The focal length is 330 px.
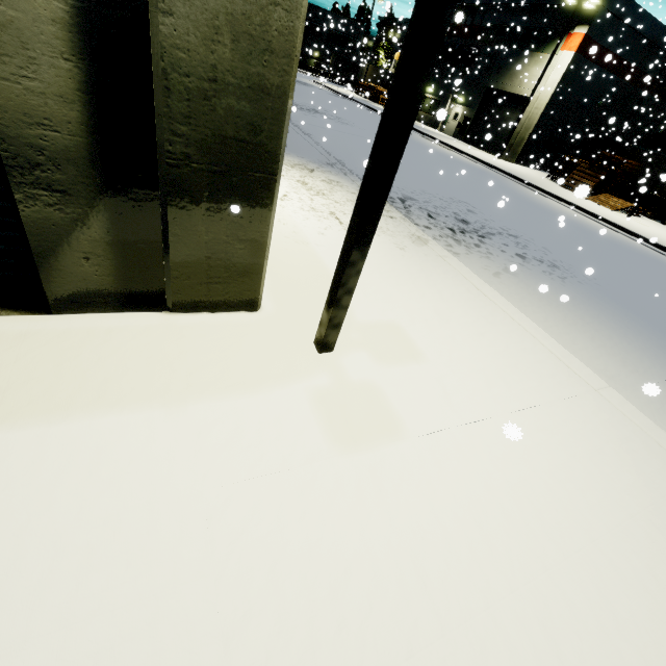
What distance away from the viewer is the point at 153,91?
8.07ft

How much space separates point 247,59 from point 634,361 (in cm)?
760

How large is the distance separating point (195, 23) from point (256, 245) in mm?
1645

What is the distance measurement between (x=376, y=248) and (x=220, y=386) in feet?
14.3

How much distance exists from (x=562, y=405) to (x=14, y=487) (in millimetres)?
5149

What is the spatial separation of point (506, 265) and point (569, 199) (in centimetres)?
1604

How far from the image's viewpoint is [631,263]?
12.1 m

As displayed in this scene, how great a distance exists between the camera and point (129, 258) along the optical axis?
318 cm

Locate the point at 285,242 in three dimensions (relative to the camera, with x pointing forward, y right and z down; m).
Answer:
(5.47, -0.78, -1.48)

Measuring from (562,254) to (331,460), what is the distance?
1135 centimetres

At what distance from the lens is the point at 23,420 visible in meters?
2.32

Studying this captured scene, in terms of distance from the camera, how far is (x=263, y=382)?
312cm

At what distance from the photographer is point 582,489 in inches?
123

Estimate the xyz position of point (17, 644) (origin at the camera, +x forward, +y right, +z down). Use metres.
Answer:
(1.55, -1.47, 1.45)

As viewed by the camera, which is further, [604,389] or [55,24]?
[604,389]

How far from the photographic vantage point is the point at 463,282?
616cm

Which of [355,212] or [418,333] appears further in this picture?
[418,333]

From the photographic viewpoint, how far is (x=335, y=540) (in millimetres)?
2250

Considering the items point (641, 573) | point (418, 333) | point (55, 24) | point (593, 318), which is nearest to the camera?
point (55, 24)

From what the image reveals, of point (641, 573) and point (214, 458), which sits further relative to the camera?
point (641, 573)

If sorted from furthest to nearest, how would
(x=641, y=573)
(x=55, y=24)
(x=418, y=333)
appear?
(x=418, y=333), (x=641, y=573), (x=55, y=24)

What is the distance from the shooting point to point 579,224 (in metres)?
15.6

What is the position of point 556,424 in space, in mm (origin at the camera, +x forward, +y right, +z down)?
(3760, 2520, 1028)
